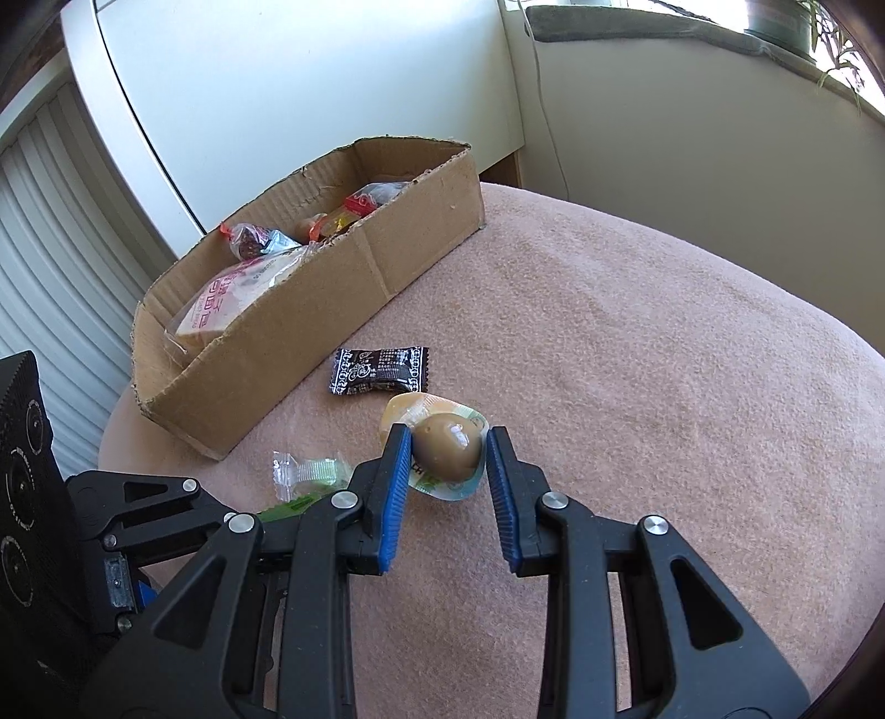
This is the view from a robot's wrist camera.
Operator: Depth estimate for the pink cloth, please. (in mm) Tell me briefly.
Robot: Close to 137 millimeters.
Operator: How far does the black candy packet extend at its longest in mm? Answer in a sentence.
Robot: I'd put the black candy packet at 51 millimeters.
